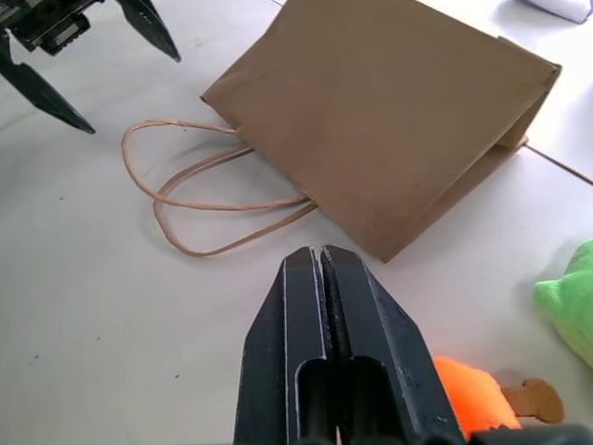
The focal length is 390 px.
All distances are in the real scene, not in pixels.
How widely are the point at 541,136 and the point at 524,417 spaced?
220mm

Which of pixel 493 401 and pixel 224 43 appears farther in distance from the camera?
pixel 224 43

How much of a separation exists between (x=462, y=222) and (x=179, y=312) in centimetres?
18.7

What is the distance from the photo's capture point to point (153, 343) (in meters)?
0.214

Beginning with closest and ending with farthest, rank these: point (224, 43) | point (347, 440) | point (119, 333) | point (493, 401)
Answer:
1. point (347, 440)
2. point (493, 401)
3. point (119, 333)
4. point (224, 43)

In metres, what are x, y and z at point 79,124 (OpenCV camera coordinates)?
(-0.150, -0.068, 0.267)

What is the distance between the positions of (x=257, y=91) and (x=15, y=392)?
24.6cm

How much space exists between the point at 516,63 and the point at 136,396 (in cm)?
28.2

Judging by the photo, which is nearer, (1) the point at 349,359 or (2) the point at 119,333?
(1) the point at 349,359

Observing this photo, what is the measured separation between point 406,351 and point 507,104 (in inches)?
8.52

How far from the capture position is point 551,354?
0.683 ft

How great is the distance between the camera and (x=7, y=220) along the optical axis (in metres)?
0.268

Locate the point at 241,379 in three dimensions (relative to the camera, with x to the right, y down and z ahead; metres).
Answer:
(-0.009, 0.025, 0.062)

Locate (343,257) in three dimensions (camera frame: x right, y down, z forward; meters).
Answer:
(0.010, 0.008, 0.084)

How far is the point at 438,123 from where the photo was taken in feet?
0.793

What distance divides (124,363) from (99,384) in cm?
1.6

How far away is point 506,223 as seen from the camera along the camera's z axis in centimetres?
26.0

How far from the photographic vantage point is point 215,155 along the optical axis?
301 millimetres

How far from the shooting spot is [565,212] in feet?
0.873

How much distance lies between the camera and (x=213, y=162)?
0.298 m

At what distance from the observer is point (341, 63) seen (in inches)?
10.85

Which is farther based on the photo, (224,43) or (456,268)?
(224,43)

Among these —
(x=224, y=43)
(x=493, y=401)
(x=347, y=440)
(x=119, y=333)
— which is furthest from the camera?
(x=224, y=43)
